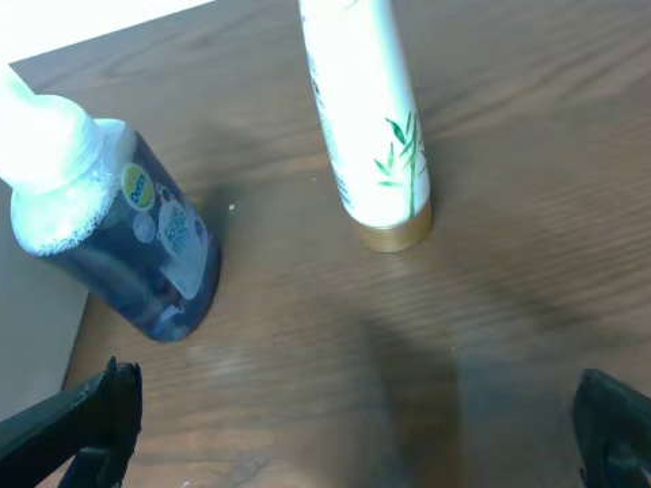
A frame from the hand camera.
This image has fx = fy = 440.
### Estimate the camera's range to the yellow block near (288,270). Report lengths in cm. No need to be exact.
no yellow block visible

### Tell me the distance from the viewpoint to the surface at (263,152). Report lengths in cm. No need to be exact.
34

### Estimate the camera's range to the surface at (45,110). Report lengths in cm. No need to be exact.
18

### Find a pump bottle. Give the pixel, then the depth in cm.
(115,231), 20 centimeters

### Which is closest to the camera between the white tube near (366,122) and the surface at (488,216)?
white tube near (366,122)

